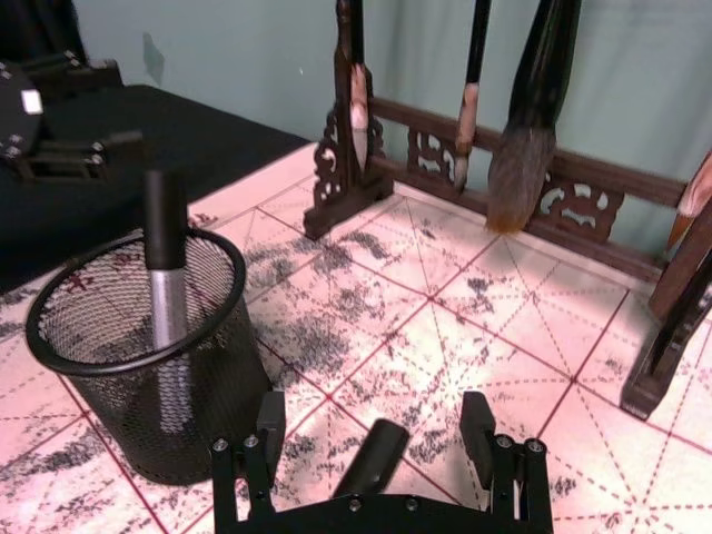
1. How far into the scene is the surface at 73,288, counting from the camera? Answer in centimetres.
About 20.4 cm.
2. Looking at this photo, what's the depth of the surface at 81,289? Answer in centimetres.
Around 20.9 cm.
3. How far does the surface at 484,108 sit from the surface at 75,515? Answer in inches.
Around 15.2 in, point to point.
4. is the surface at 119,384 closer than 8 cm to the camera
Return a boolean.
False
